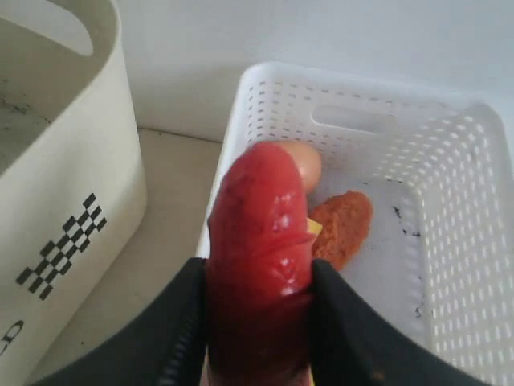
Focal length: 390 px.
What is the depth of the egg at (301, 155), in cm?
26.3
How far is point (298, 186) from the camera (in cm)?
9.7
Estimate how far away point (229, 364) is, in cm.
6.6
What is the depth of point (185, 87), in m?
0.260
